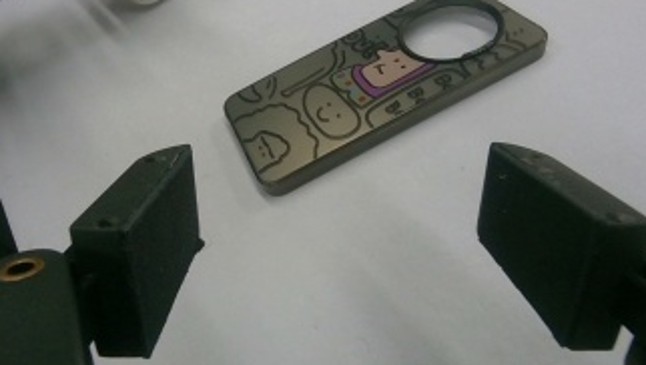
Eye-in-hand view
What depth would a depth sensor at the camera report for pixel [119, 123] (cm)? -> 28.5 cm
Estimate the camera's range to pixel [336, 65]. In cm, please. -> 24.5 cm
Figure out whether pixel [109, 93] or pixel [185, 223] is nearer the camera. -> pixel [185, 223]
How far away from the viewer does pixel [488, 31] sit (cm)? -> 24.9 cm
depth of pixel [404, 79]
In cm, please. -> 22.4 cm
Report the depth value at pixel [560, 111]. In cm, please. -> 20.4 cm
